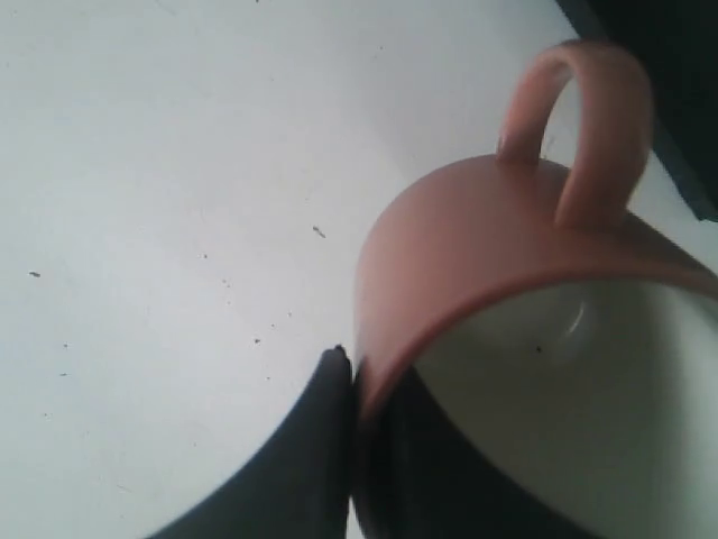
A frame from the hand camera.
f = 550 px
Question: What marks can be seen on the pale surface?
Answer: The pale surface has small dark specks and scuffs scattered over it.

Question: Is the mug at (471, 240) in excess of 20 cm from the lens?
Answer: No.

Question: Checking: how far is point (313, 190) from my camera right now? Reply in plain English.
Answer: The camera is separated from point (313, 190) by 27.1 cm.

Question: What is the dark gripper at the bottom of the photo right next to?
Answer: The rim of the mug

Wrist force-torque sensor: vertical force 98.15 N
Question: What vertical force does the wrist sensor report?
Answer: 98.15 N

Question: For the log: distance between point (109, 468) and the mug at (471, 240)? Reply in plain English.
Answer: distance from point (109, 468) to the mug at (471, 240) is roughly 26.5 cm

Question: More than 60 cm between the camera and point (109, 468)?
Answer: No.

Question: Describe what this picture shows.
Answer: A pink mug with a white inside is seen close up over a pale, speckled surface, with dark gripper fingers at the bottom and a dark object in the top right corner.

